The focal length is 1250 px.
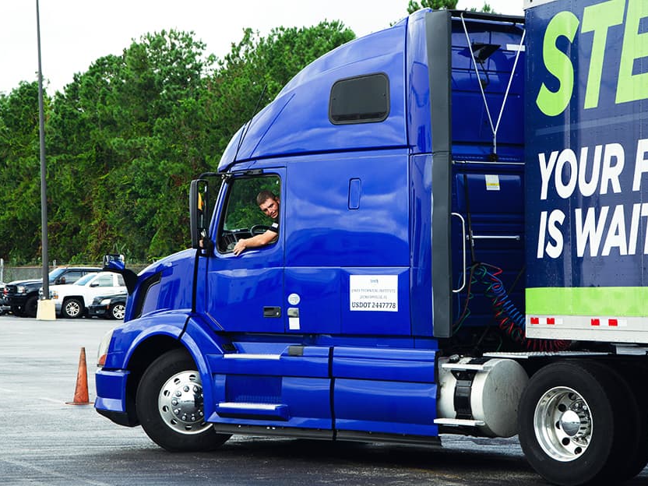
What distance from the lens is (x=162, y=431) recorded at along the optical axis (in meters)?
11.0

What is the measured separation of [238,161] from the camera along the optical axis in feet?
36.3

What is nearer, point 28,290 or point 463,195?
point 463,195

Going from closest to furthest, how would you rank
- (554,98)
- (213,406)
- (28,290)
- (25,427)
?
(554,98) < (213,406) < (25,427) < (28,290)

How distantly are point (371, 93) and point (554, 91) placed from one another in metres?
1.69

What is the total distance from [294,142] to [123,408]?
291 centimetres

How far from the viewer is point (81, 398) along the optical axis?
15558 mm

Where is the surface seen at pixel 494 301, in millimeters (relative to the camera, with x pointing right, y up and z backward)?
(1323, -457, -9662)

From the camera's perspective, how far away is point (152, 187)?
66891 mm

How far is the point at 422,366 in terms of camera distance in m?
9.43

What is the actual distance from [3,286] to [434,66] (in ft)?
133

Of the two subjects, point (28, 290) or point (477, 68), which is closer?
point (477, 68)

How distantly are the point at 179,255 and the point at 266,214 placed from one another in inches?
44.9

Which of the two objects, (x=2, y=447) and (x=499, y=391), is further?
(x=2, y=447)

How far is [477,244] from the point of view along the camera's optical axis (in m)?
9.66

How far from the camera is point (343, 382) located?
988cm

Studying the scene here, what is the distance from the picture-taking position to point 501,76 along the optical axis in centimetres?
986

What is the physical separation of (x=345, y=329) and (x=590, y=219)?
7.83 feet

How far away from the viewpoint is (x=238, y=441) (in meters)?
12.1

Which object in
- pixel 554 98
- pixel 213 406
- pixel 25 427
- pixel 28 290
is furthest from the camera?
pixel 28 290

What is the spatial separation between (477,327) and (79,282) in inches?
1385

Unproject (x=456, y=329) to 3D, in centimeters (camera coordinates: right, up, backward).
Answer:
(102, -67, -954)

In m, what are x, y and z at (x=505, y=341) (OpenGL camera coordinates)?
(1.44, -0.78, -9.87)
